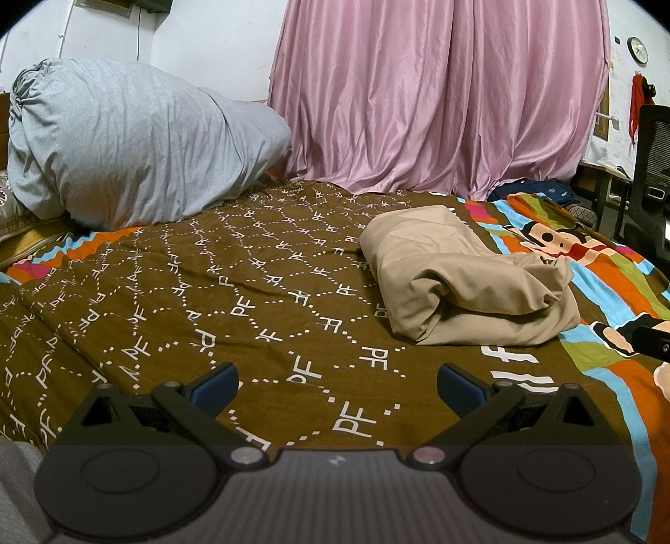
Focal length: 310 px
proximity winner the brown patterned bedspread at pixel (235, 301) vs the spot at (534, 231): the brown patterned bedspread at pixel (235, 301)
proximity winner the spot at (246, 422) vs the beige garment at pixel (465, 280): the spot at (246, 422)
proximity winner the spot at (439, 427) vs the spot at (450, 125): the spot at (439, 427)
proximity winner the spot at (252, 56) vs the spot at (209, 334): the spot at (209, 334)
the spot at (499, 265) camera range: 30.9 centimeters
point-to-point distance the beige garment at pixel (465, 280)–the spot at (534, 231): 74.6 centimeters
